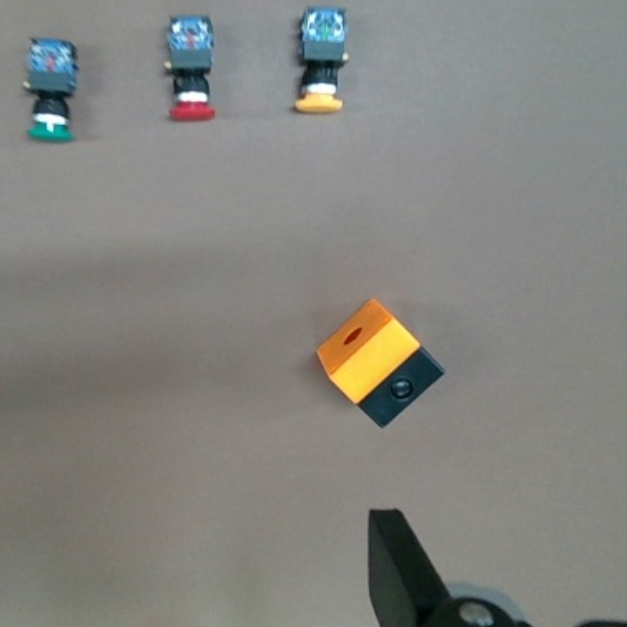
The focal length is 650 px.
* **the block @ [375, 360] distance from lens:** 0.518 meters.
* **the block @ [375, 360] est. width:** 0.091 meters.
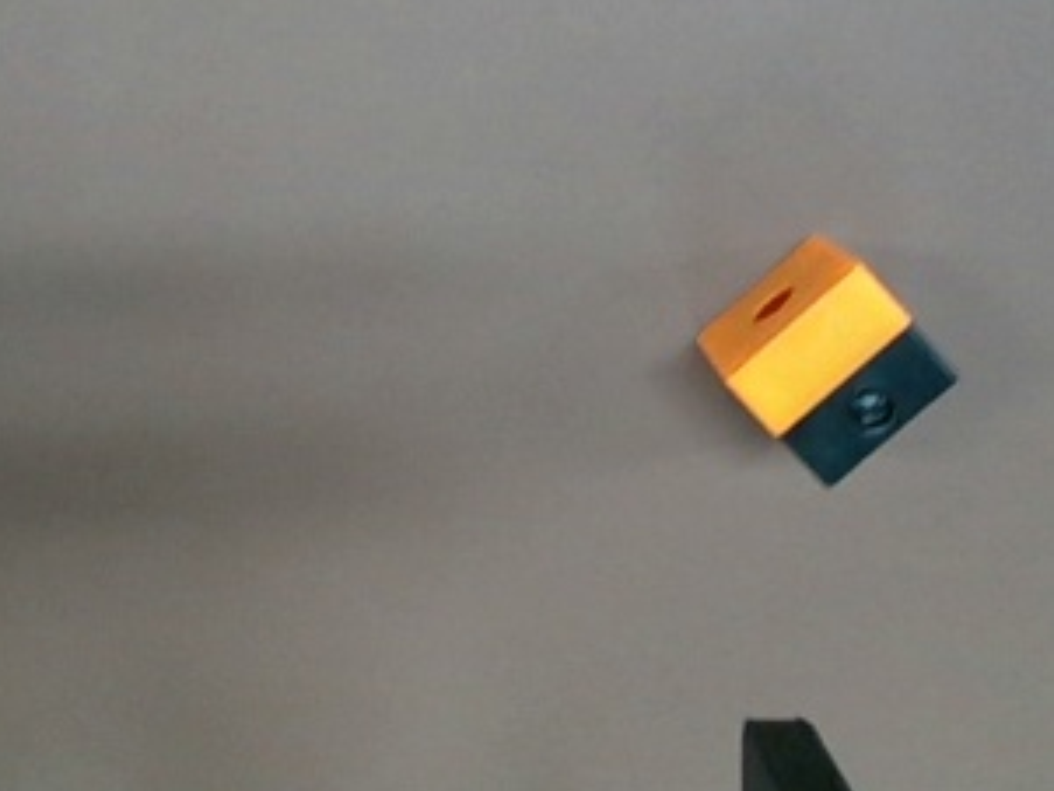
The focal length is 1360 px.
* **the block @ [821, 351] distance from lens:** 0.546 meters.
